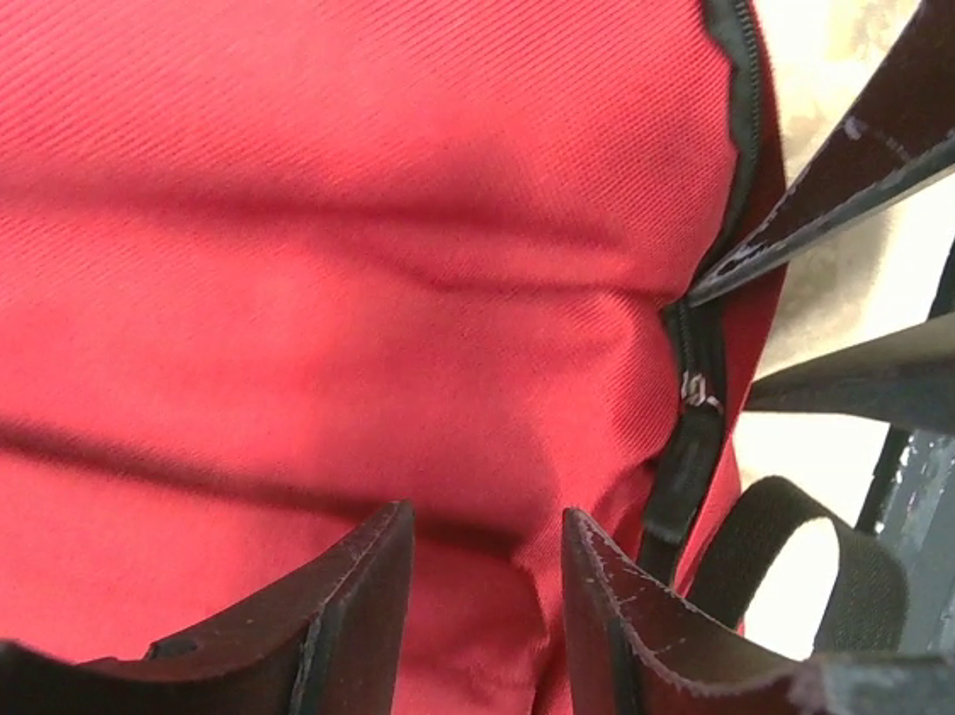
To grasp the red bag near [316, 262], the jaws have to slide left.
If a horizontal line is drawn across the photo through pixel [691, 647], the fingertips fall above it.
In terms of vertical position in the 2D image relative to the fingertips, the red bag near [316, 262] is further up.
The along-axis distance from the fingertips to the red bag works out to 0.038 m.
